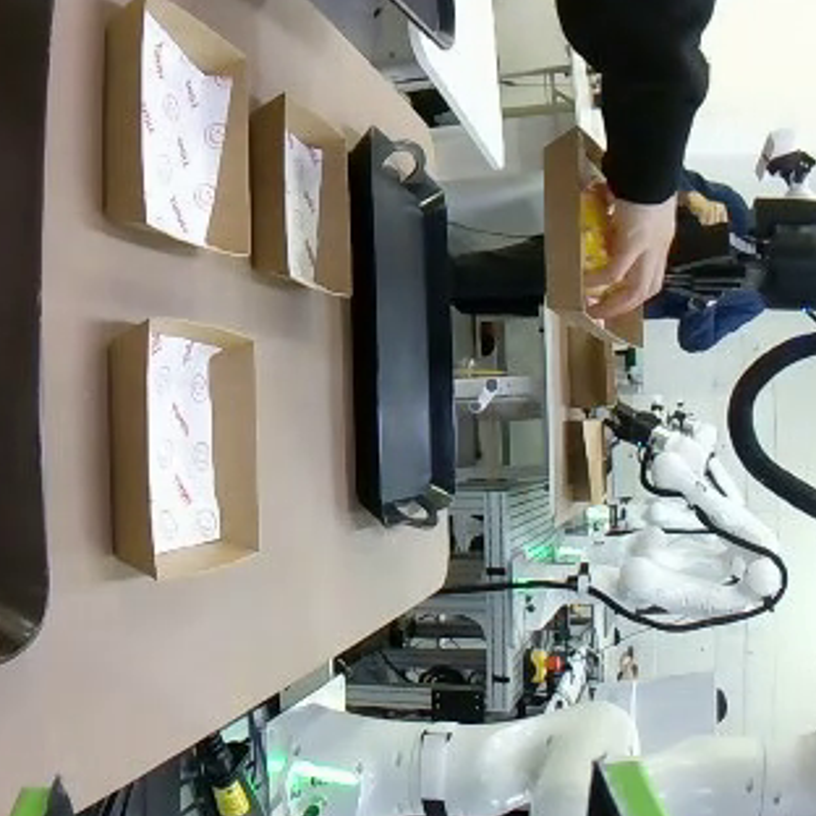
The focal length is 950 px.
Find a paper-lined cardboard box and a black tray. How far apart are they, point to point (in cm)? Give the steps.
Paper-lined cardboard box: at (176, 160), depth ~ 56.8 cm
Black tray: at (404, 294), depth ~ 99.4 cm
Offset in the image plane ~ 15.6 cm
Depth offset = 99.4 - 56.8 = 42.6 cm
Distance = sqrt(offset in the image plane**2 + depth offset**2) = sqrt(15.6**2 + 42.6**2) = 45.4 cm
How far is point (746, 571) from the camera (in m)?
2.395
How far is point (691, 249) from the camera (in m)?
0.677
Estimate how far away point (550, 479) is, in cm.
244.5
